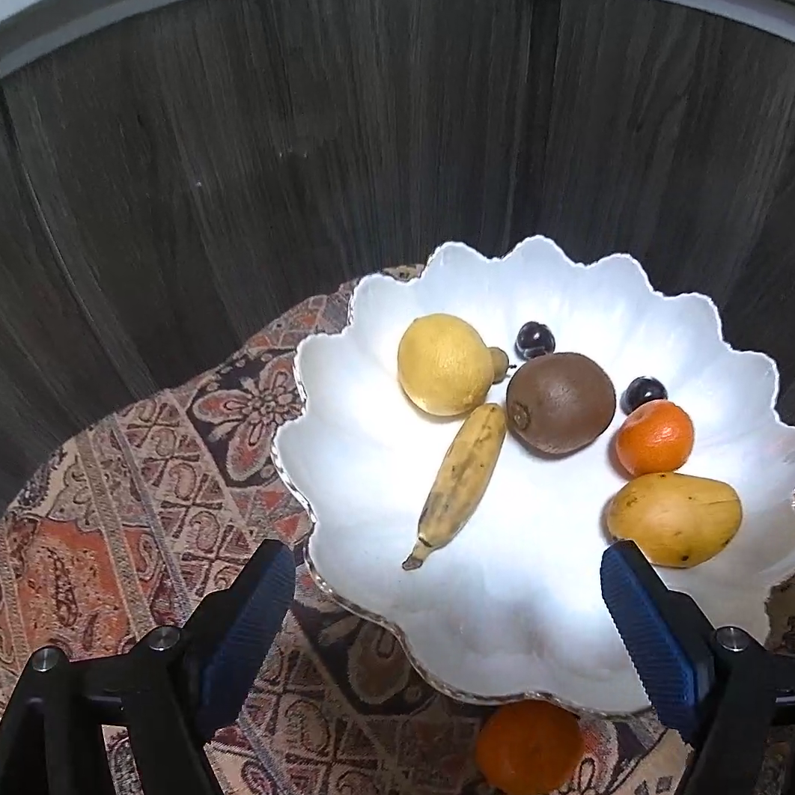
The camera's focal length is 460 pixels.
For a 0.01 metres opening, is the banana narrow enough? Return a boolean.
false
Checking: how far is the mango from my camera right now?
approximately 0.203 metres
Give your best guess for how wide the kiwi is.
approximately 0.062 metres
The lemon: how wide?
approximately 0.060 metres
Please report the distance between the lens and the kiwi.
approximately 0.238 metres
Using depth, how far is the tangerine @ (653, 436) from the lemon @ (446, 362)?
approximately 0.119 metres
